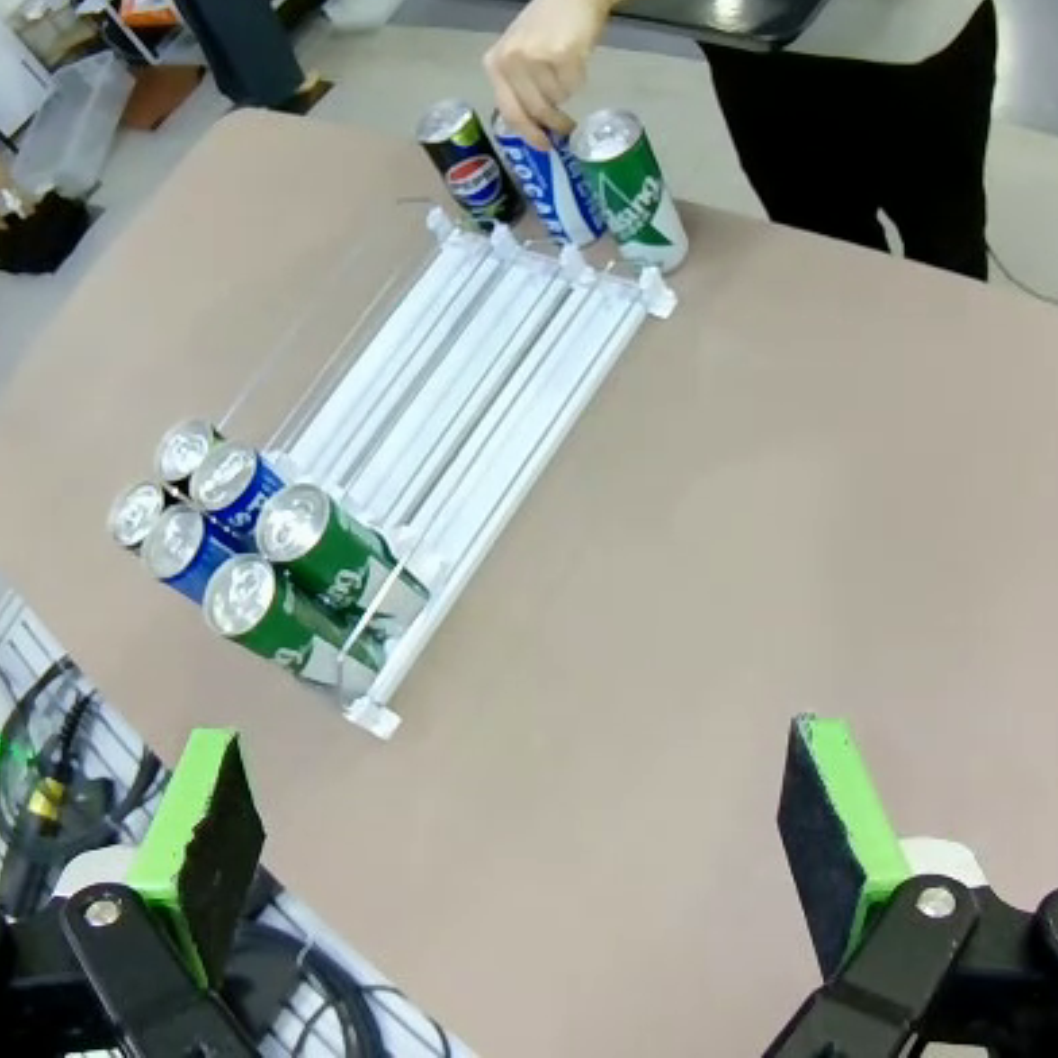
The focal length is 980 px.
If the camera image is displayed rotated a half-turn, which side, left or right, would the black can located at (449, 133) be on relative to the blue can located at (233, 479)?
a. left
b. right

a. left

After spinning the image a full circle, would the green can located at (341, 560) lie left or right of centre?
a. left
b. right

a. left

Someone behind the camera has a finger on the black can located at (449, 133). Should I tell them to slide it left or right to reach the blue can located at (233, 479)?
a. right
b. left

b. left

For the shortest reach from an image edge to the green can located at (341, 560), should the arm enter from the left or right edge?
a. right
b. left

b. left

